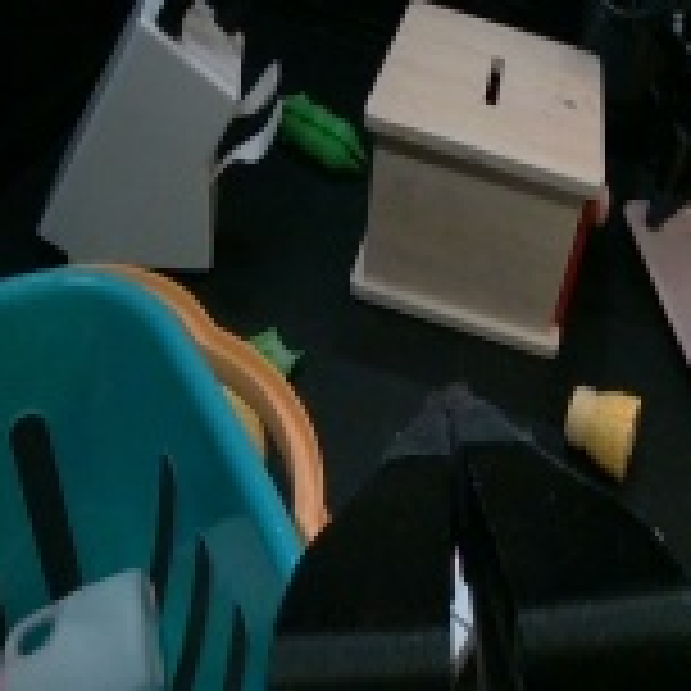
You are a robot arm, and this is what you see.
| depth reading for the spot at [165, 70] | 46.9 centimetres |
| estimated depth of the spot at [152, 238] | 52.3 centimetres |
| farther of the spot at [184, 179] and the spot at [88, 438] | The spot at [184, 179] |
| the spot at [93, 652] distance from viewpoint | 33.3 centimetres |
